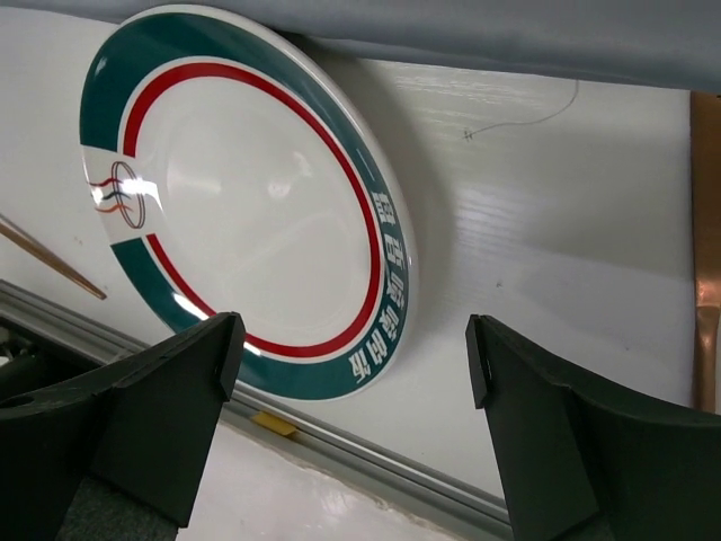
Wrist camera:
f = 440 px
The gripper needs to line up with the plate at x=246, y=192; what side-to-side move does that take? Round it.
left 2in

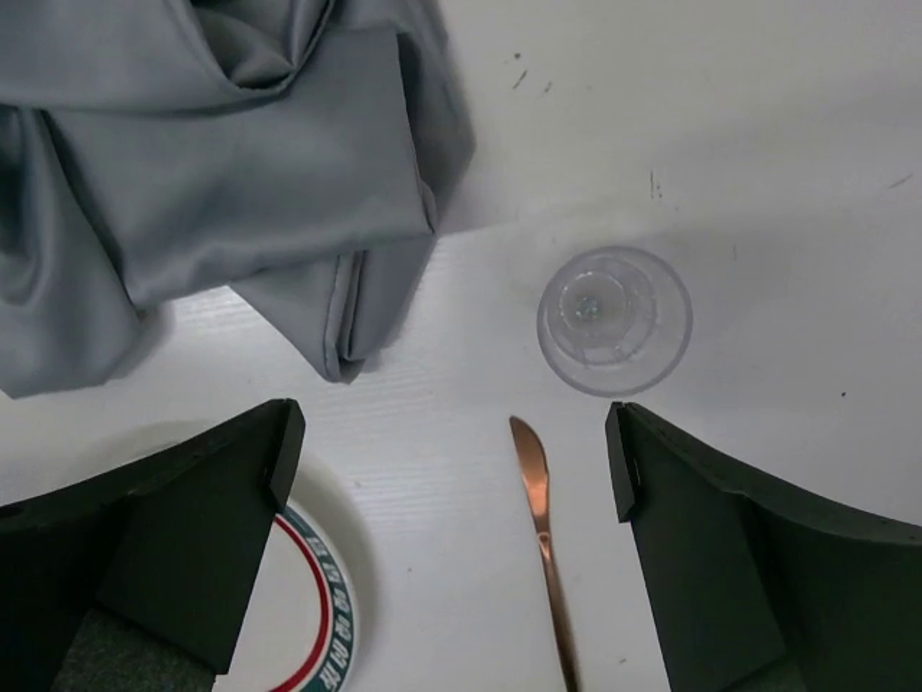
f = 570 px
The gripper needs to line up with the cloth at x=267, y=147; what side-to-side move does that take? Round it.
left 4in

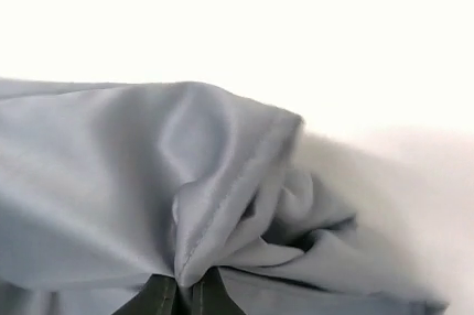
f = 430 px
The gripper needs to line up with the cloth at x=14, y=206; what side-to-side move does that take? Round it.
left 3in

